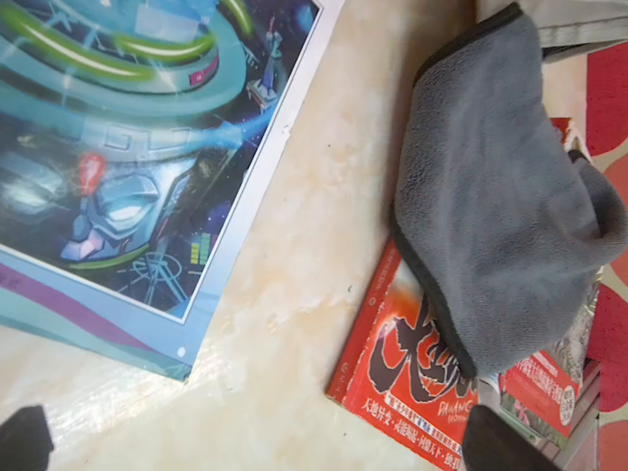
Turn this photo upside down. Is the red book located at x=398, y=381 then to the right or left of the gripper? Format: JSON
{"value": "left"}
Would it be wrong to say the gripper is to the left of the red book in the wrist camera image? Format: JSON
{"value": "no"}
